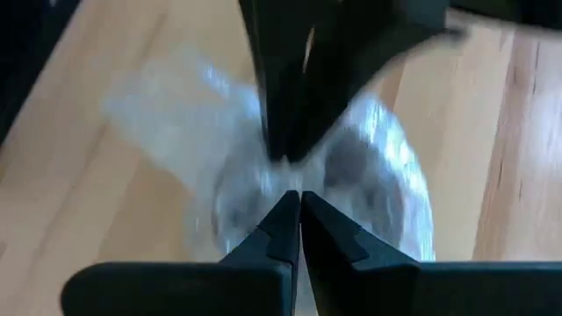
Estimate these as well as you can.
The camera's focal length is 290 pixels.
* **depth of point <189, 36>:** 219 mm
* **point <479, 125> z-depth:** 212 mm
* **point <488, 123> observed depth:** 212 mm
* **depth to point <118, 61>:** 215 mm
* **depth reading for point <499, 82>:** 217 mm
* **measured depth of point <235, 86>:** 214 mm
